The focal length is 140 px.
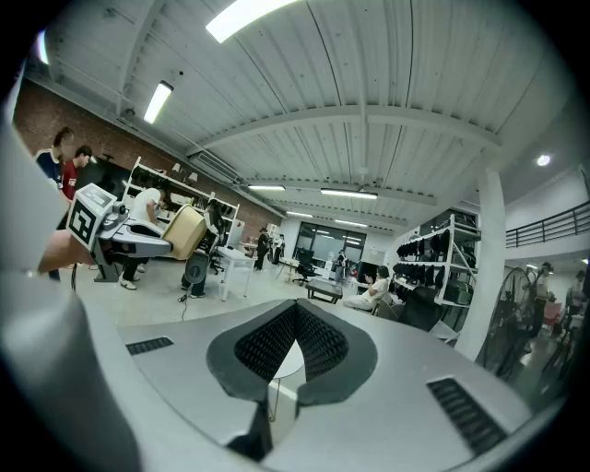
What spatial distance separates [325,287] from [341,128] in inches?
103.00

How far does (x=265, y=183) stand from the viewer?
171.36 inches

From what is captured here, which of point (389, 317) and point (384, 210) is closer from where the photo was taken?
point (389, 317)

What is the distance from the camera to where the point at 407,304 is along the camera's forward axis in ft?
4.27

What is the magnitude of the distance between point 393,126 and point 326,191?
1.88 m

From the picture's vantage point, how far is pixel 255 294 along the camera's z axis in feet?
9.62

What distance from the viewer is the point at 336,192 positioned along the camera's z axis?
2986 mm

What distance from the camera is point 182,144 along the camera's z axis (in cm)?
289.0

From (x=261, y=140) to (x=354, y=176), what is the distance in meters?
2.09

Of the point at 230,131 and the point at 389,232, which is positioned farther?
the point at 389,232

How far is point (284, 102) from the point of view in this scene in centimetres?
149.5

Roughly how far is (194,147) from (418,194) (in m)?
5.62

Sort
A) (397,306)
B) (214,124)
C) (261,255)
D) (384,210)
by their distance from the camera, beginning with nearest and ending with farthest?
(397,306) → (214,124) → (384,210) → (261,255)

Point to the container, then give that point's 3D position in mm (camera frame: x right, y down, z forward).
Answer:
(187, 230), at (-209, -1, 231)

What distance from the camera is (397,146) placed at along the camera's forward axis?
5.244 feet

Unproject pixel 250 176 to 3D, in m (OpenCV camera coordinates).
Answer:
(-1.530, -1.854, 4.419)

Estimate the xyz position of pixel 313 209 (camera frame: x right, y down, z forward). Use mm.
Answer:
(736, -875, 5555)

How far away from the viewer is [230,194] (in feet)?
16.69
